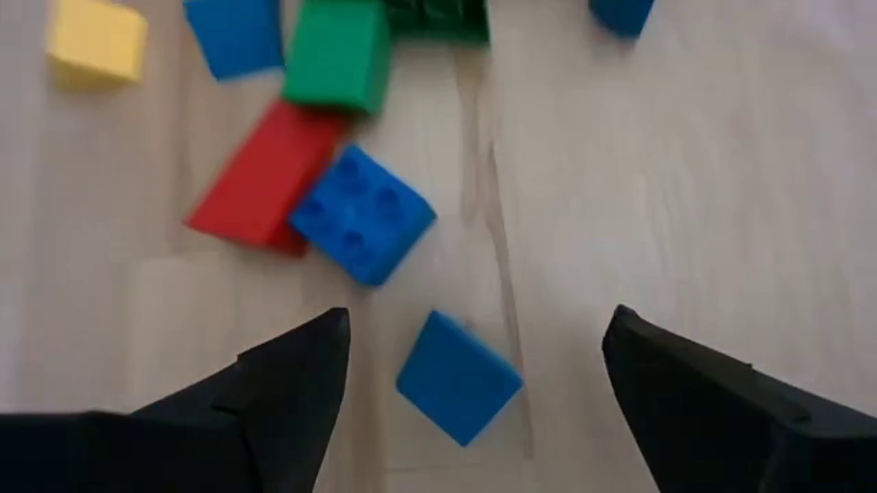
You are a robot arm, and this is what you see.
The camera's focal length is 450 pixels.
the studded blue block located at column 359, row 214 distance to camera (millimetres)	139
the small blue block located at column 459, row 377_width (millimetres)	32
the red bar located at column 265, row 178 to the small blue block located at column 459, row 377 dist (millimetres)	92
